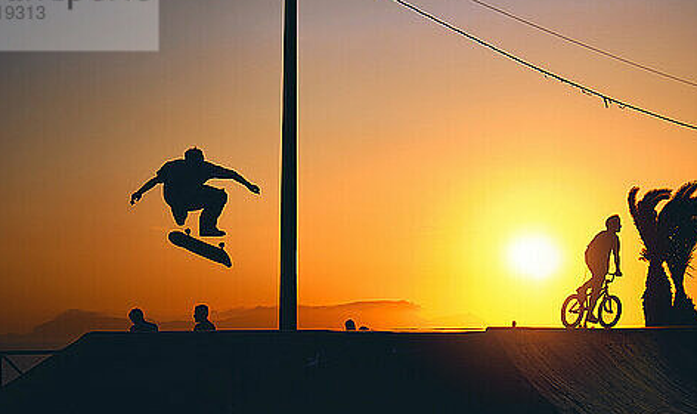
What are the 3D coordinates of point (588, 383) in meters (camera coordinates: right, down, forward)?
(3.29, 2.42, 12.58)

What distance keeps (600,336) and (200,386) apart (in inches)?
256

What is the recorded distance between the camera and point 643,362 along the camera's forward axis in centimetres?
1437

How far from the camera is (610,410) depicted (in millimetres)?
12044

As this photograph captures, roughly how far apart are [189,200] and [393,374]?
4843mm

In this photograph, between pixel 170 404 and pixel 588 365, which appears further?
pixel 588 365

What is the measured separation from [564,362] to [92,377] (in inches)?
247

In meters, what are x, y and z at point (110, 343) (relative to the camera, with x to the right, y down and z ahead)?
(-2.92, 1.68, 11.45)

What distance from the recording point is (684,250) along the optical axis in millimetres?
24201

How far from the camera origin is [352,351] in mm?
11148

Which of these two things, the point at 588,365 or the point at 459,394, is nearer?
the point at 459,394

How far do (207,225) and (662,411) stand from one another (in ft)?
24.1

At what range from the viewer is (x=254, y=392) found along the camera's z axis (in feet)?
34.8

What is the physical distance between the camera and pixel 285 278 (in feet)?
47.7

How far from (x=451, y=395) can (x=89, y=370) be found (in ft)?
14.2

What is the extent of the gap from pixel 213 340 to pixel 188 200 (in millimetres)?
3605

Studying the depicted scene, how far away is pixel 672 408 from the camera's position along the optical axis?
13461 millimetres

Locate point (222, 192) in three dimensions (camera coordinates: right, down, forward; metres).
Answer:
(-1.98, -0.22, 14.57)

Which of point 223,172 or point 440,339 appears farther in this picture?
point 223,172

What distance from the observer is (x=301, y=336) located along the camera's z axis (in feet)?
36.4

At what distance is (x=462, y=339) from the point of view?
1180 cm
